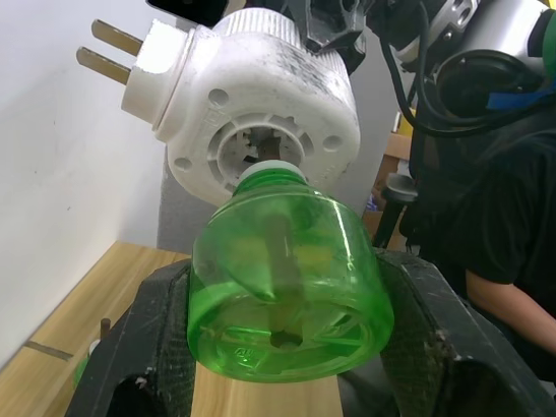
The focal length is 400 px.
> will need to grip the green bottle at (x=288, y=305), how wide is it
Approximately 38 millimetres
> The green bottle at (x=288, y=305) — real length?
Approximately 55 millimetres
> what is distance of the green bottle at (x=288, y=305) to the camera
Approximately 75 millimetres
